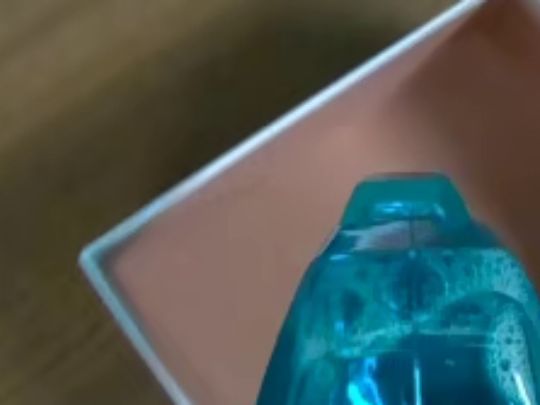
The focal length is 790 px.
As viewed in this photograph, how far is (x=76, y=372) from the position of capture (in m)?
0.357

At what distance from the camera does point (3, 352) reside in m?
0.359

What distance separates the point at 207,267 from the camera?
362mm

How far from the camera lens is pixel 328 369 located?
0.077 meters

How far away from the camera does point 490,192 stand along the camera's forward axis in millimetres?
364

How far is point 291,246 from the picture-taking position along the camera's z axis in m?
0.363

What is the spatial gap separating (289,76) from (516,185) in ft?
0.394

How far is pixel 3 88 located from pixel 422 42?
0.628 feet

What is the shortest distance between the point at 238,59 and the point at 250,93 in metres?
0.017

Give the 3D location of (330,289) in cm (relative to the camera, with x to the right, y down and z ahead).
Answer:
(0.7, 0.9, 8.3)

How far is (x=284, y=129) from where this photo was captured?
0.287 metres

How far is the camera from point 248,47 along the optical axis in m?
0.377

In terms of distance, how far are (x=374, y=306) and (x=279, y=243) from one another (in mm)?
284

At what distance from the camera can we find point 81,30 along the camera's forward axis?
0.380 m

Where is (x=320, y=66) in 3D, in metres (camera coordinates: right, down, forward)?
(0.025, -0.065, 0.376)

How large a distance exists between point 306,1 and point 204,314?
0.504 ft

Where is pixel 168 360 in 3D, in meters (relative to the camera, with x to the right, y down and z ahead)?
(-0.040, 0.066, 0.349)
